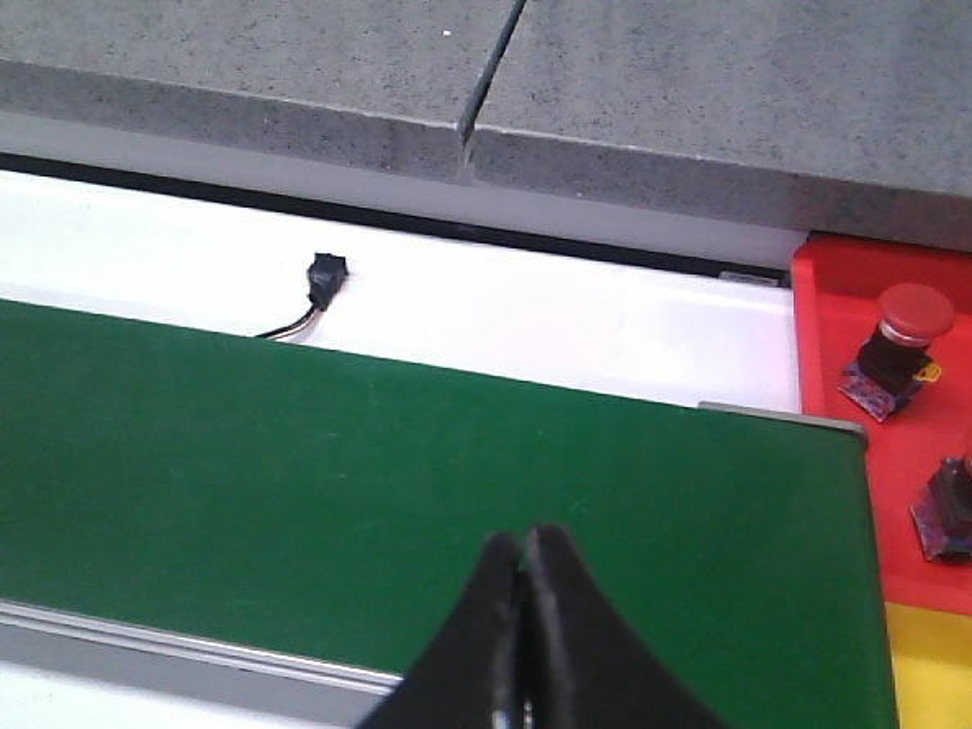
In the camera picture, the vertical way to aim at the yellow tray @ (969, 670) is down.
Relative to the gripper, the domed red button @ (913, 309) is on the right.
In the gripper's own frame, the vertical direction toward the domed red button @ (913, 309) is down.
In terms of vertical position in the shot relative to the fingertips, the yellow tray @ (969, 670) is further down.
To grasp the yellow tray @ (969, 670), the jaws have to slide right.
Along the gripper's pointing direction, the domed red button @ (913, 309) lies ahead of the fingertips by 30.5 centimeters.
